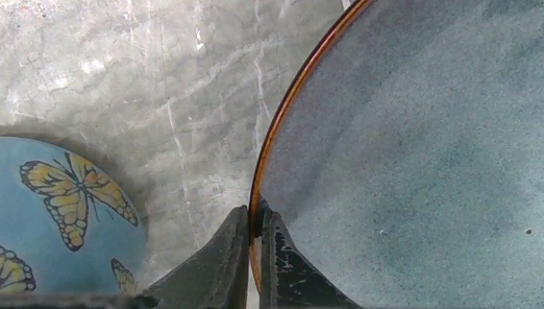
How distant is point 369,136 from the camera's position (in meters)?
0.153

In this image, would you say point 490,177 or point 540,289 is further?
point 540,289

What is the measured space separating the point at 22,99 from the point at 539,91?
0.575ft

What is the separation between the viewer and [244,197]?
17.5 centimetres

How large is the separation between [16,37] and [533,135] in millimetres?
178

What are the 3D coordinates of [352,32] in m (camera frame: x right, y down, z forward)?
(0.024, -0.036, 0.136)

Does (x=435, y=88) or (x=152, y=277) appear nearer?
(x=435, y=88)

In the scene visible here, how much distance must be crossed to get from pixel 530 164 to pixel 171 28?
0.451 ft

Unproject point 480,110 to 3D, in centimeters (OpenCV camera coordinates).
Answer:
(7.2, -1.5, 15.4)

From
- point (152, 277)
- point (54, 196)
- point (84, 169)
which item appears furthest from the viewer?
point (152, 277)

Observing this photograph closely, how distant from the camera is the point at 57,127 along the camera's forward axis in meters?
0.157

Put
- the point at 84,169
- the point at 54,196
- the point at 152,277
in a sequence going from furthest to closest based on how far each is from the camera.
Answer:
the point at 152,277
the point at 84,169
the point at 54,196

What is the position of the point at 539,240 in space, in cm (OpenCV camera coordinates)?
(11.0, 3.5, 18.2)

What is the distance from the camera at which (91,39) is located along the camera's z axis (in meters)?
0.144

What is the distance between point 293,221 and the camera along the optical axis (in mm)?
164

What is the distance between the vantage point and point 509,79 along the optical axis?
149mm

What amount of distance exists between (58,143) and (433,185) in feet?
0.448

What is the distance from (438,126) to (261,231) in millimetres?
75

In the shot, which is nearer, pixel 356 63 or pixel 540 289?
pixel 356 63

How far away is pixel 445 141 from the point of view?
0.159 meters

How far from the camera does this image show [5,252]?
0.105m

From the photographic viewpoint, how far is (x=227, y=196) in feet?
0.571
